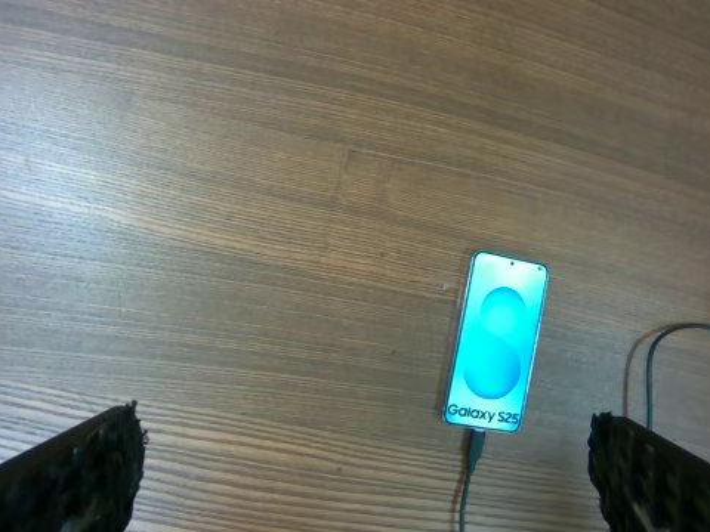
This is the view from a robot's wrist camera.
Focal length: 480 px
How far apart sideways are the gripper tips and the phone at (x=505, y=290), and in what direction?
=> 108 millimeters to the right, more or less.
With 100 millimeters more along my pointing direction, would I still be short of the phone?
=> yep
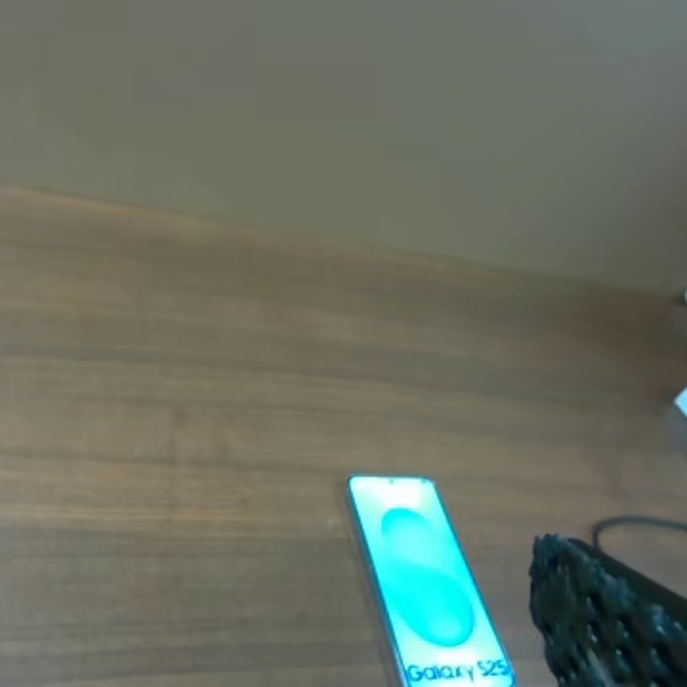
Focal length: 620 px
How far apart sideways are the gripper tips and the phone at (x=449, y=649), and in what direction?
=> 112 millimeters to the right, more or less.
With 120 millimeters more along my pointing direction, would I still be short of the phone?
=> yep
